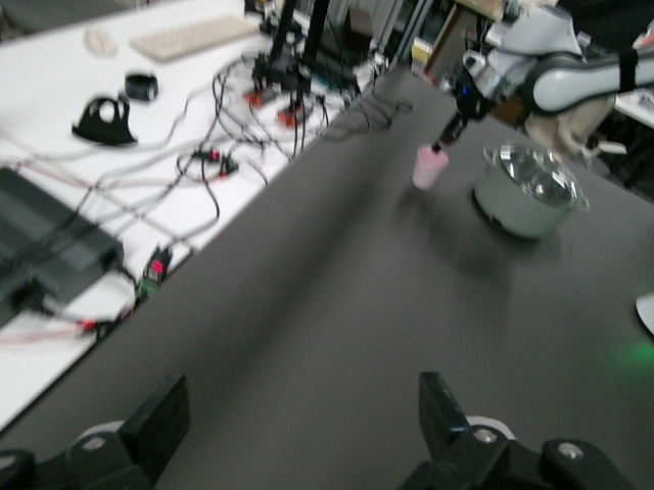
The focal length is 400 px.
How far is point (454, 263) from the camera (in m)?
0.905
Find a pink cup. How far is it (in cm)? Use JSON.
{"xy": [430, 162], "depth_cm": 97.0}
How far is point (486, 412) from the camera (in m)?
0.688
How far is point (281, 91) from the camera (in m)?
1.134
